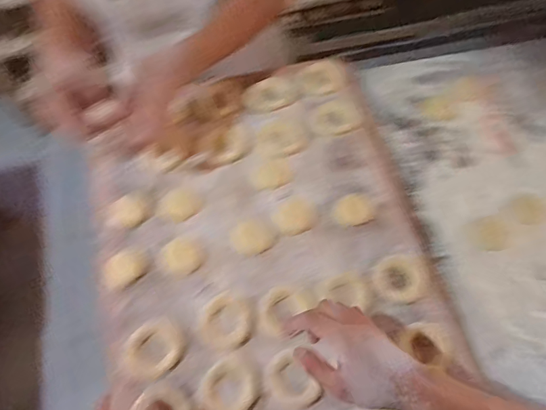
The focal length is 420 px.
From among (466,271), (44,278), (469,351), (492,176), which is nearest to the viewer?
(469,351)

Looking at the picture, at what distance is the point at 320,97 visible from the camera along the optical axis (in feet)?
2.19

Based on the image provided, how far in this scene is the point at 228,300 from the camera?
551 millimetres

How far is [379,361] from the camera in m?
0.39

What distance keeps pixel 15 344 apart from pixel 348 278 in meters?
1.50

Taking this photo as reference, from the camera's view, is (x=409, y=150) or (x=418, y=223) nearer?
(x=418, y=223)

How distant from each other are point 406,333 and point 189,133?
42.3 cm

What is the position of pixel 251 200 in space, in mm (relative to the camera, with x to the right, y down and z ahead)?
(-31, -6, 609)

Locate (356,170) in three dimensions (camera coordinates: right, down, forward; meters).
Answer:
(0.123, -0.050, 0.614)

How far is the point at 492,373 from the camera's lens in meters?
0.52

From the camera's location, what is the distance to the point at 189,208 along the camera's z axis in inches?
23.89

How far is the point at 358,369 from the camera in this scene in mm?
394

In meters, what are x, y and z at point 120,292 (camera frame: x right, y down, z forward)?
(-0.197, 0.113, 0.542)

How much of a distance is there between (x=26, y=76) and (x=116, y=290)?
1.41m

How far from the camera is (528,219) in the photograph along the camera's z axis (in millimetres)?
610

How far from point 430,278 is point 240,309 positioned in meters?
0.26

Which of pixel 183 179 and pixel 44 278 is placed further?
pixel 44 278

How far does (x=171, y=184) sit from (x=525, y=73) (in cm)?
62.3

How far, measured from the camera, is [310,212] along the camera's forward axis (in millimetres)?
591

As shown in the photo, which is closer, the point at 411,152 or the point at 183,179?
the point at 183,179

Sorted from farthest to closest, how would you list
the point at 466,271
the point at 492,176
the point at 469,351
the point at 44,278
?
the point at 44,278
the point at 492,176
the point at 466,271
the point at 469,351

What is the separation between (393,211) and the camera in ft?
1.97

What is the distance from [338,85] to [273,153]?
0.16 m
